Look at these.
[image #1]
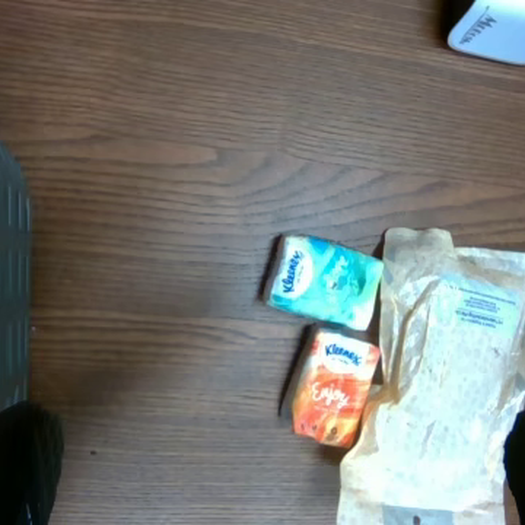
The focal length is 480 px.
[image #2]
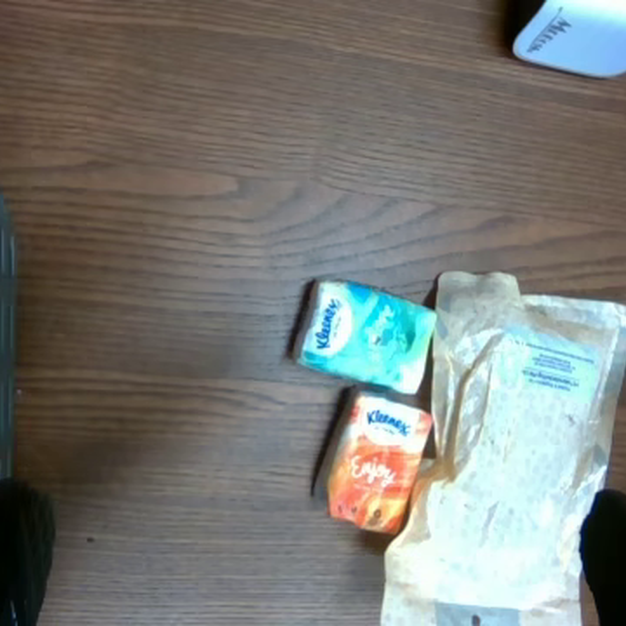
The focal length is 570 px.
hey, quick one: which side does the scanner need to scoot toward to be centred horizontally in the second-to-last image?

left

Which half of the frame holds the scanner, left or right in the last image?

right

